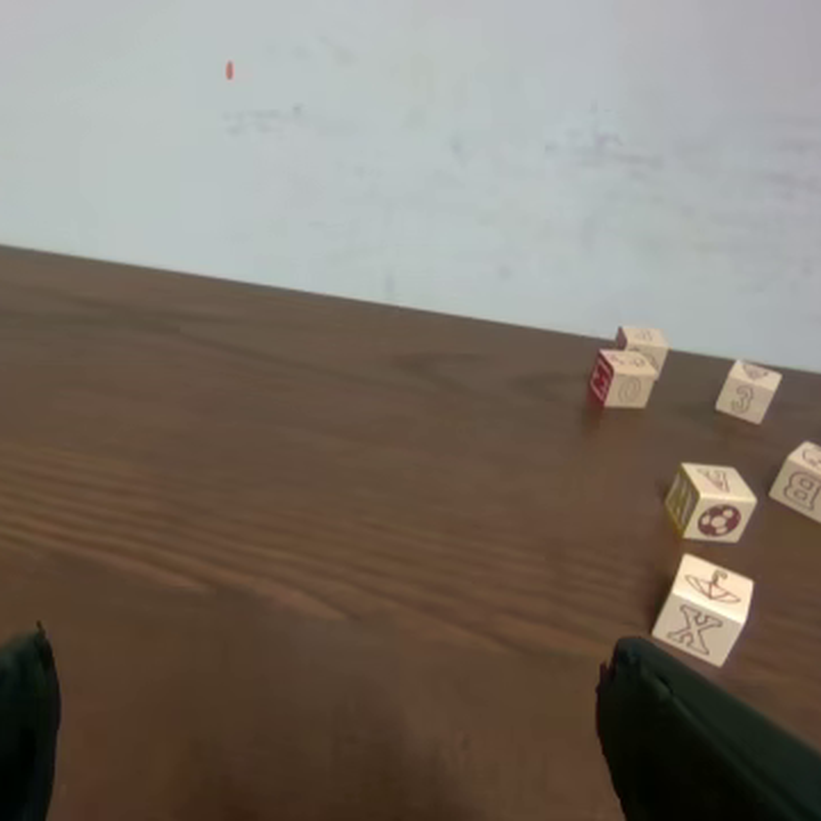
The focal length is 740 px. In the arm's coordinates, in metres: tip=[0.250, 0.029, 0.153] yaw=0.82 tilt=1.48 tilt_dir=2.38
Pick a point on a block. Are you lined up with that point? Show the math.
Block: pixel (708, 603)
Where the gripper would land if it went straight down: below the picture
Offset right in the picture ≈ 0.171 m
Offset up in the picture ≈ 0.158 m
Picture right, in the arm's axes = (cos(yaw), sin(yaw)) = (cos(0.82), sin(0.82)) = (0.682, 0.731)
Picture up, in the arm's axes = (-sin(yaw), cos(yaw)) = (-0.731, 0.682)
Move = offset right * picture right + offset up * picture up = 0.171 * (0.682, 0.731) + 0.158 * (-0.731, 0.682) = (0.001, 0.233) m
Goal = tip + move = (0.250, 0.029) + (0.001, 0.233) = (0.251, 0.262) m
Distance to move = sqrt(0.001^2 + 0.233^2) = 0.233 m
Lined up (within 0.02 m)? 0.233 >= 0.02, so no
